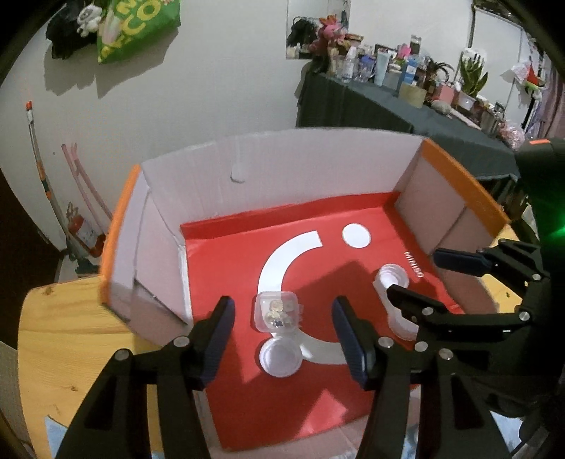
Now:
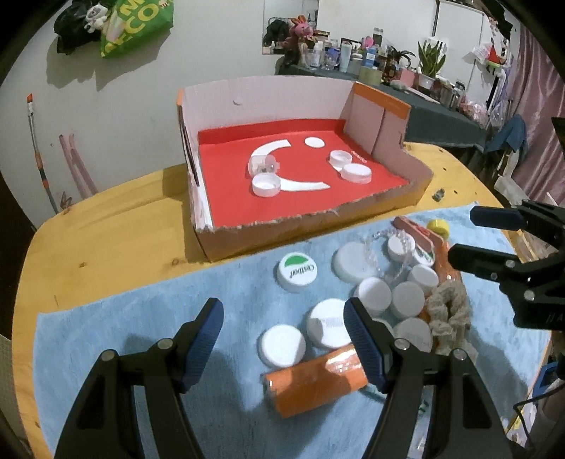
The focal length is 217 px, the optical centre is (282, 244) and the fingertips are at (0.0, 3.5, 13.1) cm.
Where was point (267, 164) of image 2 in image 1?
[284, 310]
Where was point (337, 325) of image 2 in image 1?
out of view
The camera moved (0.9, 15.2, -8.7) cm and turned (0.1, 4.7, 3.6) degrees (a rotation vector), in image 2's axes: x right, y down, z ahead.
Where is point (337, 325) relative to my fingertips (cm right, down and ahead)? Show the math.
Same point in image 1: out of view, so can't triangulate
Estimated depth ≈ 14.6 cm
Right of the camera ≈ 4.0 cm
Down from the camera ≈ 5.9 cm
From the fingertips = (right, down, depth) - fingertips = (4.0, 5.9, 14.6) - (0.0, 3.5, 13.1) = (4.0, 2.4, 1.5) cm
Between the fingers? no
